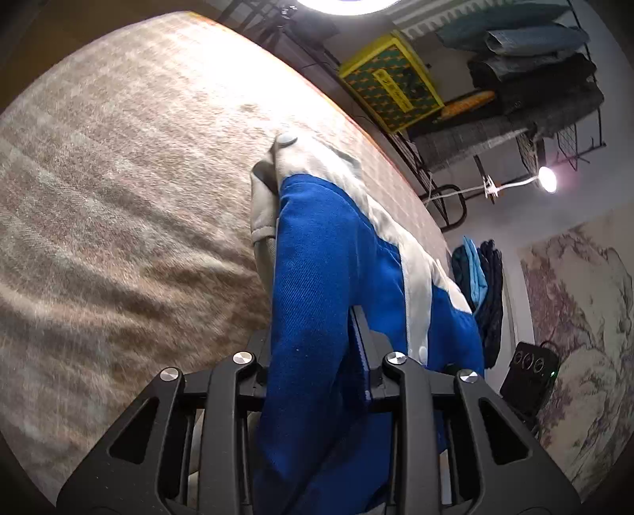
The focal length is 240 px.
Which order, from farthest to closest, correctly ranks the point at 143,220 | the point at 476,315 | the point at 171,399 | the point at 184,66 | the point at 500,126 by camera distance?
the point at 500,126
the point at 476,315
the point at 184,66
the point at 143,220
the point at 171,399

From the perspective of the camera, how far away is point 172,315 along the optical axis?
12.5 cm

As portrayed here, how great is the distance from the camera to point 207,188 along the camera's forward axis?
170mm

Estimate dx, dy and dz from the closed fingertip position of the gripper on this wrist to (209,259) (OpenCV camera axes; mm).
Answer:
(-76, -29, 27)

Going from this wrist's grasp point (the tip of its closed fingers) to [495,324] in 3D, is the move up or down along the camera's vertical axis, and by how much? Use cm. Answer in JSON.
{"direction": "down", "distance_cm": 15.2}

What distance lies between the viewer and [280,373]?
7.4cm

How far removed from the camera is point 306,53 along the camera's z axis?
2.171ft

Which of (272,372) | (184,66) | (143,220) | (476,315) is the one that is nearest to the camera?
(272,372)

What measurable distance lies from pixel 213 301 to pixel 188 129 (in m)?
0.143

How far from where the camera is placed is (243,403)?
0.064 metres

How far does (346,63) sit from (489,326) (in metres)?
0.996

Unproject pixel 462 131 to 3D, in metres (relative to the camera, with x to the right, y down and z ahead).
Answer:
(0.545, -0.458, 0.738)

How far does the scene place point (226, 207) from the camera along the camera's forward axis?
17.8 cm

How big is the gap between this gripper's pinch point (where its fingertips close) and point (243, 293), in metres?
0.067

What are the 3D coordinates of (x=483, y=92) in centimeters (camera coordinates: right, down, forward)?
(66.5, -64.5, 66.7)

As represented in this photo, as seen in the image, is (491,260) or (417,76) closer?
(491,260)

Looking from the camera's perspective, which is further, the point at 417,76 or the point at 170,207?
the point at 417,76

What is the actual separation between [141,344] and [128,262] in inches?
1.93

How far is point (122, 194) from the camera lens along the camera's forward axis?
118 mm

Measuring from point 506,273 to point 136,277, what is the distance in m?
1.656

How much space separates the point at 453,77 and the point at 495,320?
3.601 ft

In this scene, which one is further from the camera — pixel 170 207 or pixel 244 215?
pixel 244 215

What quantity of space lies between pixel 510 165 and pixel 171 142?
1902mm

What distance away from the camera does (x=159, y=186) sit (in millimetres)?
139

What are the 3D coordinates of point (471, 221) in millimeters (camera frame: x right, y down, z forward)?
(1117, -216, 1545)

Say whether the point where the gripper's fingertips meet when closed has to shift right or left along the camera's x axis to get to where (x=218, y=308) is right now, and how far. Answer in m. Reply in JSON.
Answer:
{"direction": "left", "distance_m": 0.067}

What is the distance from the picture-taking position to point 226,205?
179 millimetres
